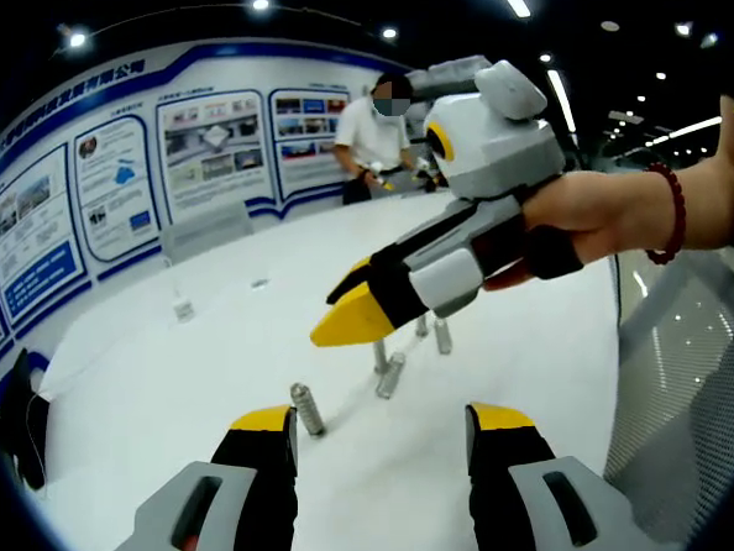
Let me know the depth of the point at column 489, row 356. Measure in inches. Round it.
10 inches.
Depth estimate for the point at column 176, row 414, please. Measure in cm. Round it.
20 centimetres.
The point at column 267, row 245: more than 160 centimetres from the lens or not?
Nope.
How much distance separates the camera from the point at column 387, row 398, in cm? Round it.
22 centimetres.
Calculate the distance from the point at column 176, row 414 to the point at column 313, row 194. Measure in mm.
2507 millimetres.
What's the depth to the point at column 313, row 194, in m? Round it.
2.50 metres.
